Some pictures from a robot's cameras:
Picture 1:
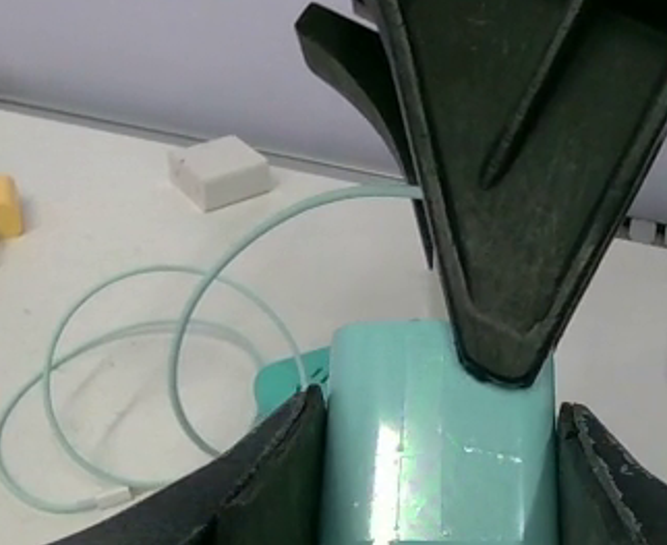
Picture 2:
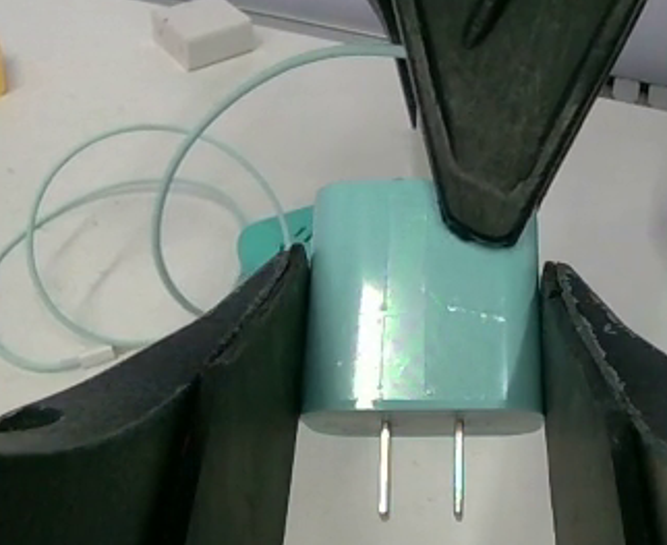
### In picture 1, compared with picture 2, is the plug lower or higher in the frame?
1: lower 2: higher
1

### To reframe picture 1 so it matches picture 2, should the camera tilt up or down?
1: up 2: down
2

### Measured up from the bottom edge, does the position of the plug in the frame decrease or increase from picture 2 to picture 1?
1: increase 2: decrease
2

